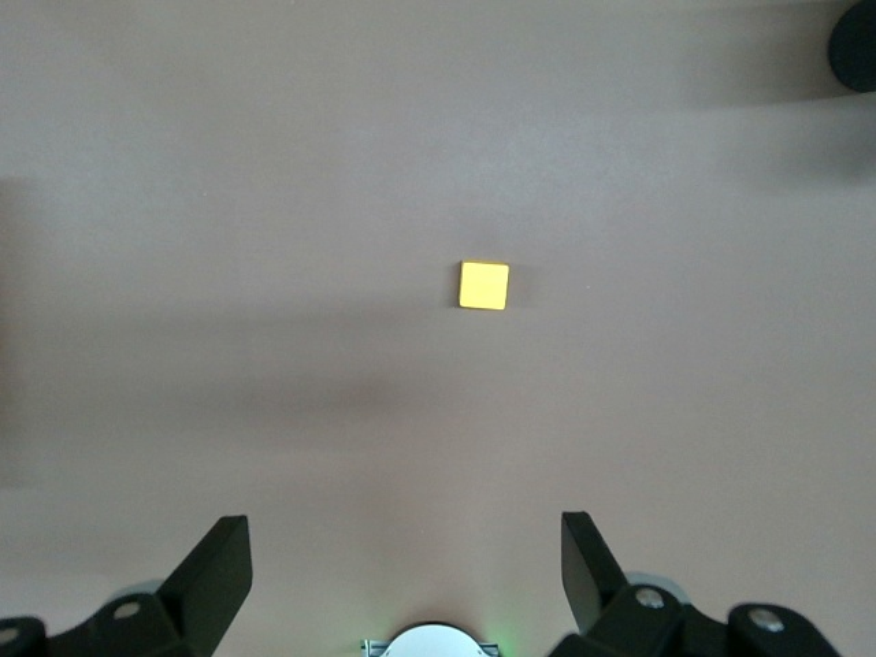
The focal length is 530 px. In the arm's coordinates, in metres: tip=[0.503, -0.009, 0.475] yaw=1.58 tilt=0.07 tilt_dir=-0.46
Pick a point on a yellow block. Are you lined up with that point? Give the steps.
Yellow block: at (483, 286)
Where the gripper would land: (441, 308)
Error right in the picture ~ 0.048 m
Error up in the picture ~ 0.030 m
Picture right, in the arm's axes = (cos(yaw), sin(yaw)) = (cos(1.58), sin(1.58)) = (-0.009, 1.000)
Picture up, in the arm's axes = (-sin(yaw), cos(yaw)) = (-1.000, -0.009)
Move = error right * picture right + error up * picture up = 0.048 * (-0.009, 1.000) + 0.030 * (-1.000, -0.009) = (-0.030, 0.048) m
Goal = tip + move = (0.503, -0.009) + (-0.030, 0.048) = (0.473, 0.039) m
Length of the move = sqrt((-0.030)**2 + 0.048**2) = 0.057 m
Lined up (within 0.02 m)? 0.057 >= 0.02, so no
